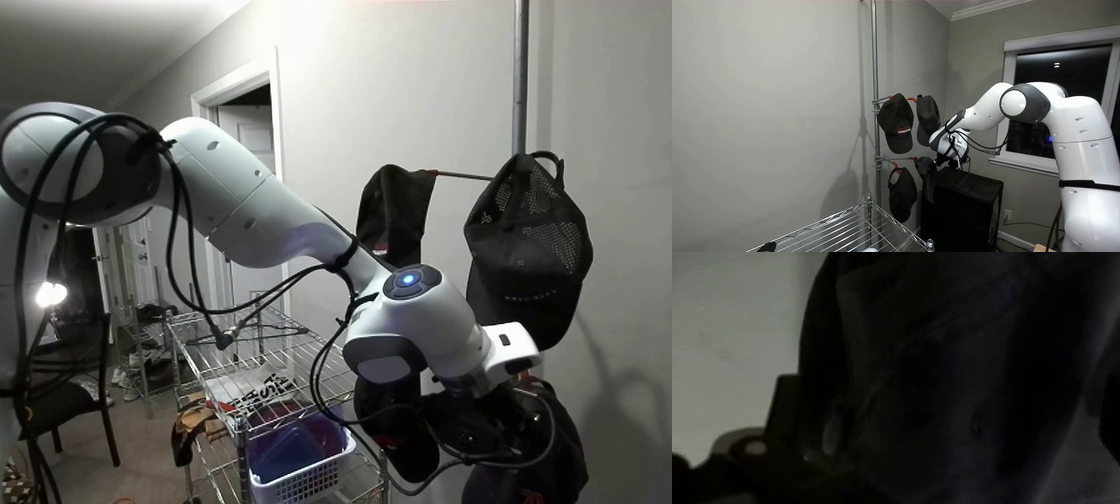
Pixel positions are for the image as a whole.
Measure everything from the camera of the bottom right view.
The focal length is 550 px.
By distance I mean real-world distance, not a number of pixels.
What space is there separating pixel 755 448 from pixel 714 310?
2.418 ft

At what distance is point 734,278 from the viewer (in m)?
0.829

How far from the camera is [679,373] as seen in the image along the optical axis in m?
0.749

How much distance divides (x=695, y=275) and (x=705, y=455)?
0.311 m

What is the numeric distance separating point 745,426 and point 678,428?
0.090 metres

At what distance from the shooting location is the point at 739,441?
0.377ft

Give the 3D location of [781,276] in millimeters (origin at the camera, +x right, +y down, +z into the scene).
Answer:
(-176, -156, 825)

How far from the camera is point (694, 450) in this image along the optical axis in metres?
0.688

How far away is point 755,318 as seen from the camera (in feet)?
2.580

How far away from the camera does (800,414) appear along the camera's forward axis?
0.448ft

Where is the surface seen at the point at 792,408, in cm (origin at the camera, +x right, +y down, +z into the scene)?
(-2.5, 0.7, 13.4)

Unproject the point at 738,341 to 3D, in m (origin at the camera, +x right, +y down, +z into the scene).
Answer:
(-0.225, -0.052, 0.768)

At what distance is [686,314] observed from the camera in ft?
2.630

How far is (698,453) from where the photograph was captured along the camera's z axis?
0.687 m

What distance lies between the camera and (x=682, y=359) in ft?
2.491

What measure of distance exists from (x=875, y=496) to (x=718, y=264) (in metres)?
0.829
